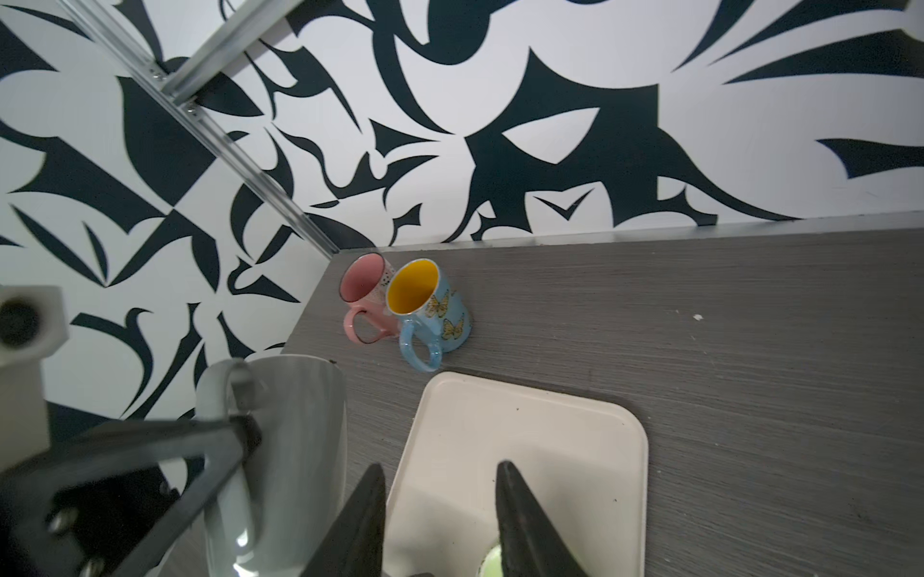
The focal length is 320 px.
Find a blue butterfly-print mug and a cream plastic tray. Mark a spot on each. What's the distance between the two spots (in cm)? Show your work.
Blue butterfly-print mug: at (444, 329), depth ≈ 44.3 cm
Cream plastic tray: at (575, 443), depth ≈ 34.7 cm
Difference in the image plane ≈ 17.6 cm
Depth difference = 44.3 − 34.7 = 9.6 cm
Total distance = √(difference in the image plane² + depth difference²) = √(17.6² + 9.6²) = 20.0 cm
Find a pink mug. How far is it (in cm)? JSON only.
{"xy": [357, 287], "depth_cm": 51.7}
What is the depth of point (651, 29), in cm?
30.0
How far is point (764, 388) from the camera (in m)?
0.301
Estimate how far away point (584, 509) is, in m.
0.315
